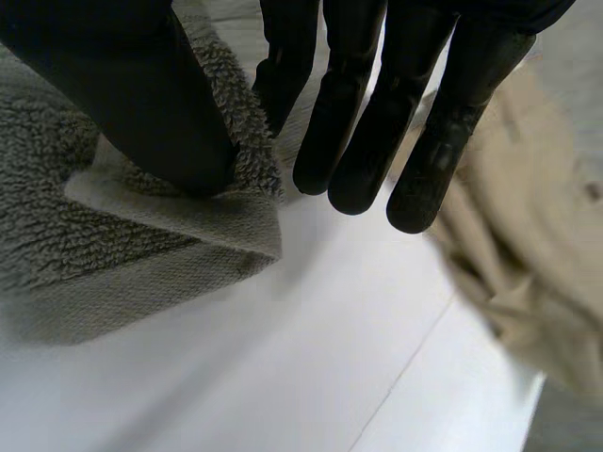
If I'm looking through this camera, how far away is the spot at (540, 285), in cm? The camera is 24.0 cm from the spot at (540, 285).
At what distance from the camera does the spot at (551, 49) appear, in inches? Approximately 20.8 in.
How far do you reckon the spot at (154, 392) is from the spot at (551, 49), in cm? About 65.3 cm.
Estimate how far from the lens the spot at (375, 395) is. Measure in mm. I'd say 204 mm.
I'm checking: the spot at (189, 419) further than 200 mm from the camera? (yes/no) no
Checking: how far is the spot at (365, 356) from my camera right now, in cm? 20.7 cm from the camera.
